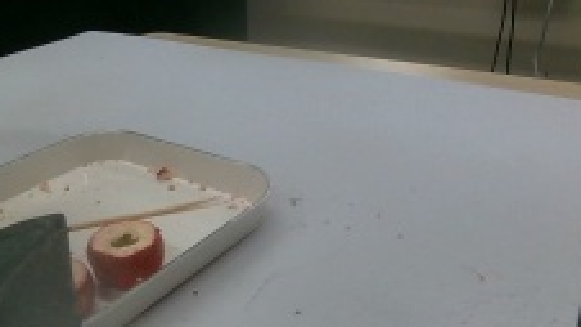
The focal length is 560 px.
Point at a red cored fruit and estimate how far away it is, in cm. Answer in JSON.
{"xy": [124, 248], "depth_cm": 22.1}
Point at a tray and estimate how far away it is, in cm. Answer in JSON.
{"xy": [106, 173], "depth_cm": 32.8}
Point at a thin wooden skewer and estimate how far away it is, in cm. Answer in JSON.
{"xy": [209, 202], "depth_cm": 29.0}
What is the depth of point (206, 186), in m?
0.303
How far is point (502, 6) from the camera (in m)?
1.369
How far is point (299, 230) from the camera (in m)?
0.265
